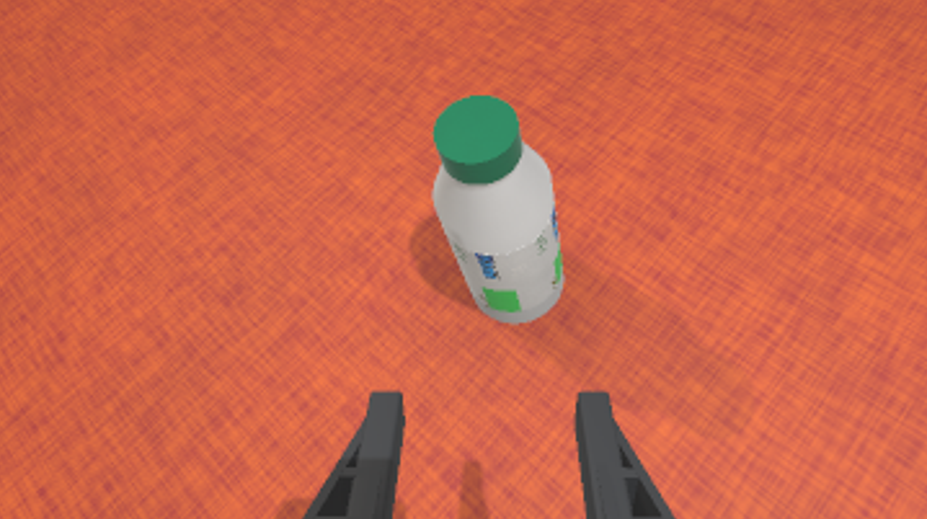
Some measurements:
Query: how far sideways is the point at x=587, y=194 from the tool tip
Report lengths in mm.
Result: 52 to the right
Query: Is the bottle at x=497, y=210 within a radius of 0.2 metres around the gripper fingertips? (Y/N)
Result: Y
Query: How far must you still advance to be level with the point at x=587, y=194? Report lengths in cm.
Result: 20.9
